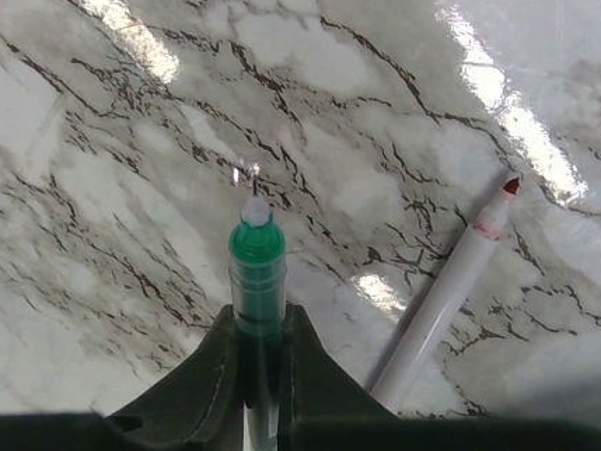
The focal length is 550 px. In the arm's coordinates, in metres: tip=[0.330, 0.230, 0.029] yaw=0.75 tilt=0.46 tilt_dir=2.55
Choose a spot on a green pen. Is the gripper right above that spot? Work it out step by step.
Green pen: pixel (255, 241)
Spot straight below the gripper: (267, 317)
Gap right in the picture ≈ 0.008 m, ignoring height (the point only appears left of the landing spot because of the viewpoint)
Gap up in the picture ≈ 0.045 m
Picture right, in the arm's axes = (cos(yaw), sin(yaw)) = (cos(0.75), sin(0.75)) = (0.732, 0.682)
Picture up, in the arm's axes = (-sin(yaw), cos(yaw)) = (-0.682, 0.732)
Move = gap right · picture right + gap up · picture up = 0.008 · (0.732, 0.682) + 0.045 · (-0.682, 0.732) = (-0.025, 0.038) m
New position = tip + move = (0.330, 0.230) + (-0.025, 0.038) = (0.305, 0.268) m
Distance to move = √((-0.025)² + 0.038²) = 0.045 m
Lined up (within 0.02 m)? 0.045 ≥ 0.02, so no
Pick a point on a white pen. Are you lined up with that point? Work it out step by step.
White pen: pixel (474, 250)
Spot straight below the gripper: (267, 317)
Gap right in the picture ≈ 0.054 m
Gap up in the picture ≈ 0.020 m
Picture right, in the arm's axes = (cos(yaw), sin(yaw)) = (cos(0.75), sin(0.75)) = (0.732, 0.682)
Picture up, in the arm's axes = (-sin(yaw), cos(yaw)) = (-0.682, 0.732)
Move = gap right · picture right + gap up · picture up = 0.054 · (0.732, 0.682) + 0.020 · (-0.682, 0.732) = (0.026, 0.051) m
New position = tip + move = (0.330, 0.230) + (0.026, 0.051) = (0.356, 0.281) m
Distance to move = √(0.026² + 0.051²) = 0.057 m
Lined up (within 0.02 m)? 0.057 ≥ 0.02, so no
